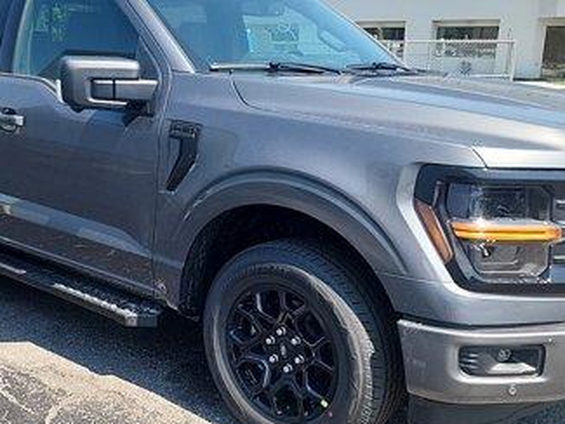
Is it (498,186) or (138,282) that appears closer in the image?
(498,186)

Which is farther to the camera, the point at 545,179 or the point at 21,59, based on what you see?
the point at 21,59

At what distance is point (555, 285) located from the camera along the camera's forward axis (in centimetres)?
278

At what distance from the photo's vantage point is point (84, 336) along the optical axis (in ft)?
14.3

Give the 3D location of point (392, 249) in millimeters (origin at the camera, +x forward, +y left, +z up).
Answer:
(2791, -372, -129)

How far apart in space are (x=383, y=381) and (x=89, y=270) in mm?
1602

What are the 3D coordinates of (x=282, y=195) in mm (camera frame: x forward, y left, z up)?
(3044, 3, 62)

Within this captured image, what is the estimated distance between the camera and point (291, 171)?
3.02m

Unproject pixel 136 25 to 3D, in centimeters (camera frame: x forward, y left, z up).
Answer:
(360, 67, 86)

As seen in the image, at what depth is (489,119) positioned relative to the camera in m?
2.80

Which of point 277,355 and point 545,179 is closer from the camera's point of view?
point 545,179

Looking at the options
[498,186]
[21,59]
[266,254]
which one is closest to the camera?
[498,186]

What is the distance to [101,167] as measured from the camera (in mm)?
3623

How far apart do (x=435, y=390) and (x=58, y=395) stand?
5.90ft

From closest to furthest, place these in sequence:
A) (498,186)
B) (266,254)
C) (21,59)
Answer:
1. (498,186)
2. (266,254)
3. (21,59)

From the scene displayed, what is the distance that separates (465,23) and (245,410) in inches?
1505

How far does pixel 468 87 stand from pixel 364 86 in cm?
49

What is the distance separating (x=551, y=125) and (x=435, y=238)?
0.55 meters

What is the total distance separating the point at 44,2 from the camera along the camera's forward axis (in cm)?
410

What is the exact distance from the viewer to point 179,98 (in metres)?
3.37

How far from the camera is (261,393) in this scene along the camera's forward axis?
332 centimetres

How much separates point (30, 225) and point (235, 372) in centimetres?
143

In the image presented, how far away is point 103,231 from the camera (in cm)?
370
